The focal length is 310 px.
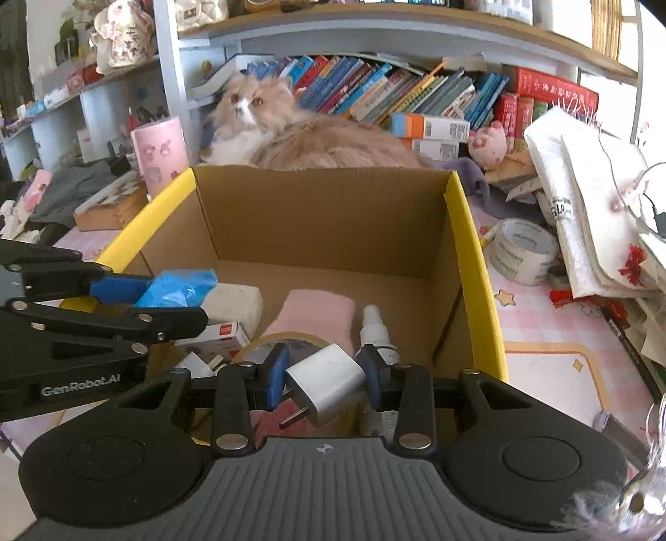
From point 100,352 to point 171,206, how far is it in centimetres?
18.3

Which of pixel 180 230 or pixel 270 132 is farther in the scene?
pixel 270 132

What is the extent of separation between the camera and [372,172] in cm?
23.3

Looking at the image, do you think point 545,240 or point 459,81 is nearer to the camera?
point 545,240

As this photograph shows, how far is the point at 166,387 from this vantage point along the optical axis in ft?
0.256

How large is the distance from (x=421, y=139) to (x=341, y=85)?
0.616 ft

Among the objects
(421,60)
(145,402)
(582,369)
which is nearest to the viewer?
(145,402)

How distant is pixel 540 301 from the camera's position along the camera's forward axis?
0.930ft

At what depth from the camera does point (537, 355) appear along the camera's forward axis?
23.3 cm

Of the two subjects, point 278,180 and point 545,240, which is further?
point 545,240

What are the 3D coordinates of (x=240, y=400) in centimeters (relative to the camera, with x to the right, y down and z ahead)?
(-2.1, 3.1, 7.2)

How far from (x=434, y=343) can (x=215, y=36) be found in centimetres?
70.7

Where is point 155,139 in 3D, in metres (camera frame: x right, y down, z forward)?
(-0.255, -0.212, 0.392)

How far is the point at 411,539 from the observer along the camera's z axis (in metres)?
0.033

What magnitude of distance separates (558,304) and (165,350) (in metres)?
0.400

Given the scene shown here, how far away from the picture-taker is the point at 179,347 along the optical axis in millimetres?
226

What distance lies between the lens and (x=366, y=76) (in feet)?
1.619

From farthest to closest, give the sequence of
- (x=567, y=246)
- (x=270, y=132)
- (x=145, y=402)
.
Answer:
(x=270, y=132)
(x=567, y=246)
(x=145, y=402)

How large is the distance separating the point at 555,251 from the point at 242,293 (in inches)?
13.52

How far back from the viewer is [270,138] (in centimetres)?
42.1

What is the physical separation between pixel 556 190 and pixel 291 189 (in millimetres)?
319

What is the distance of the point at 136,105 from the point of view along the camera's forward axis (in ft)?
2.609

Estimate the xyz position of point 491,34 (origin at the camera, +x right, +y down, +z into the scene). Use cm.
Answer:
(32.3, -46.7, 39.2)
